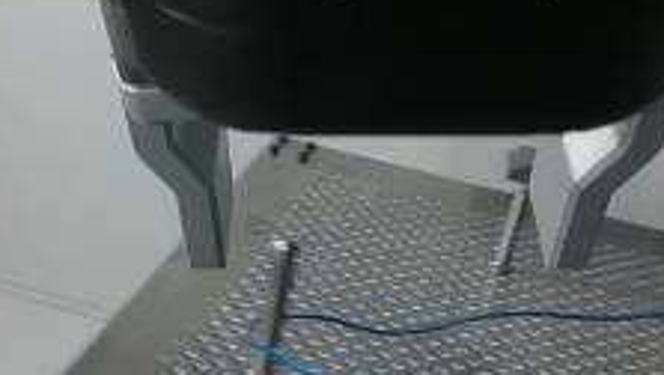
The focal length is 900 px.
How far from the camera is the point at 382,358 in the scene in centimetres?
62.3

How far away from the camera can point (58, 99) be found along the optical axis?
5.014 ft

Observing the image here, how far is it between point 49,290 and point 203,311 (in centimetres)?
115.4

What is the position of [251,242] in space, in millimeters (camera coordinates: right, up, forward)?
(-65, -45, 734)

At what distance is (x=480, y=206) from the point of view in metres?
0.87

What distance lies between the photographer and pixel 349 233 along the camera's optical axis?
2.545 feet

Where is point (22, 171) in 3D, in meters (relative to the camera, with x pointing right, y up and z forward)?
(-0.551, 0.029, 1.604)

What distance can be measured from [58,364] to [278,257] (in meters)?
1.26

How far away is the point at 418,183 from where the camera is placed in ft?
2.92

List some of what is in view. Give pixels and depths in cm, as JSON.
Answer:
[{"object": "post", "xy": [260, 364], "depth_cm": 46.0}]

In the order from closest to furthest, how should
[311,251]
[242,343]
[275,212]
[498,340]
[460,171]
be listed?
[242,343] → [498,340] → [311,251] → [275,212] → [460,171]

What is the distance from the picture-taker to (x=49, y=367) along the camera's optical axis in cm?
155.7

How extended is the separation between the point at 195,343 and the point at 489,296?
0.817 ft

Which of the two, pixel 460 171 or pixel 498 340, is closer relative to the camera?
pixel 498 340

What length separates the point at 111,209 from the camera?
5.228 feet

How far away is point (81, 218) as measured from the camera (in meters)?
1.62

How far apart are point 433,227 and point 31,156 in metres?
1.00
